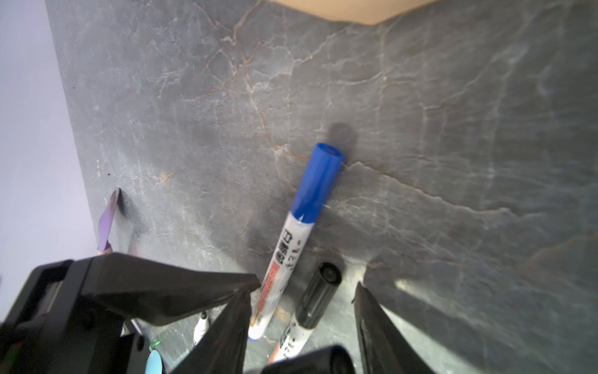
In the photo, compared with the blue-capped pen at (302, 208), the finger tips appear lower.
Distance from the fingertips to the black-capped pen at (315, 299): 1.1 cm.
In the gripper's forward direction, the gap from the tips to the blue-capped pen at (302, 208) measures 2.0 cm.
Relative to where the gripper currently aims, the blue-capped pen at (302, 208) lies 0.1 cm right and 3.3 cm up.
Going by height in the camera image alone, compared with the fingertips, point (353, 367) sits lower.
